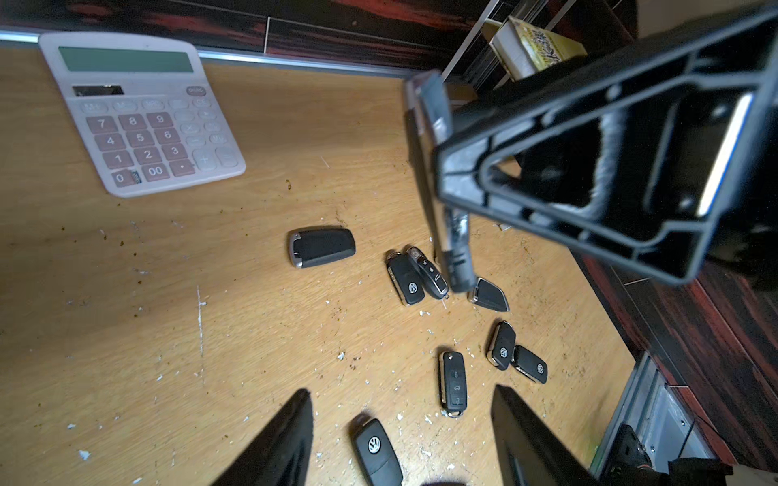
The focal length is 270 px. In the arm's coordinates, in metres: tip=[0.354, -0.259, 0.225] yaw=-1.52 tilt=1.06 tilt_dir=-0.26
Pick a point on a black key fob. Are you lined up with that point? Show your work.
Black key fob: pixel (377, 456)
Where the gripper would land if lowered straight down: (289, 406)
Gap right in the image ≈ 0.086 m
Gap up in the image ≈ -0.040 m
Image right, in the arm's axes = (cos(yaw), sin(yaw)) = (cos(-1.52), sin(-1.52)) = (0.051, -0.999)
Image up, in the arm's axes = (-sin(yaw), cos(yaw)) = (0.999, 0.051)
Move = gap right × image right + gap up × image up = 0.086 × (0.051, -0.999) + (-0.040) × (0.999, 0.051) = (-0.036, -0.088) m
Goal = tip + move = (0.354, -0.259) + (-0.036, -0.088) = (0.318, -0.347) m
Distance to move = √((-0.036)² + (-0.088)²) = 0.095 m
Lined up (within 0.02 m)? 0.095 ≥ 0.02, so no
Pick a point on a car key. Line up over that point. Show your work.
Car key: pixel (452, 361)
Where the gripper would land if lowered straight down: (289, 406)
Gap right in the image ≈ 0.186 m
Gap up in the image ≈ 0.047 m
Image right, in the arm's axes = (cos(yaw), sin(yaw)) = (cos(-1.52), sin(-1.52)) = (0.051, -0.999)
Image up, in the arm's axes = (-sin(yaw), cos(yaw)) = (0.999, 0.051)
Move = gap right × image right + gap up × image up = 0.186 × (0.051, -0.999) + 0.047 × (0.999, 0.051) = (0.056, -0.183) m
Goal = tip + move = (0.354, -0.259) + (0.056, -0.183) = (0.410, -0.442) m
Distance to move = √(0.056² + (-0.183)²) = 0.191 m
Lined up before moving (within 0.02 m)? 0.191 ≥ 0.02, so no
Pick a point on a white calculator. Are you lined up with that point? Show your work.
White calculator: pixel (150, 120)
Where the gripper would land if lowered straight down: (289, 406)
Gap right in the image ≈ -0.183 m
Gap up in the image ≈ 0.236 m
Image right, in the arm's axes = (cos(yaw), sin(yaw)) = (cos(-1.52), sin(-1.52)) = (0.051, -0.999)
Image up, in the arm's axes = (-sin(yaw), cos(yaw)) = (0.999, 0.051)
Move = gap right × image right + gap up × image up = -0.183 × (0.051, -0.999) + 0.236 × (0.999, 0.051) = (0.226, 0.195) m
Goal = tip + move = (0.354, -0.259) + (0.226, 0.195) = (0.580, -0.064) m
Distance to move = √(0.226² + 0.195²) = 0.298 m
Lined up (within 0.02 m)? 0.298 ≥ 0.02, so no
